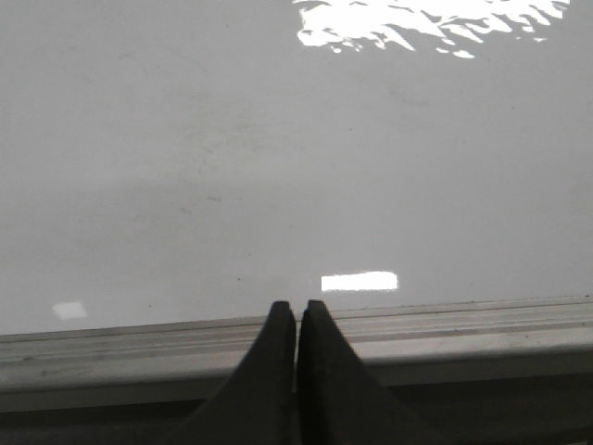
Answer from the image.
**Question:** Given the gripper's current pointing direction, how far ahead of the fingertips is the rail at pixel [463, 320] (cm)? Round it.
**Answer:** approximately 5 centimeters

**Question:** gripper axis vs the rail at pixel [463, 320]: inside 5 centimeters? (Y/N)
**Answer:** N

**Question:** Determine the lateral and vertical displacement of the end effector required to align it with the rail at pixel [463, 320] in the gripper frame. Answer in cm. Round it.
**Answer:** right by 6 centimeters, down by 3 centimeters

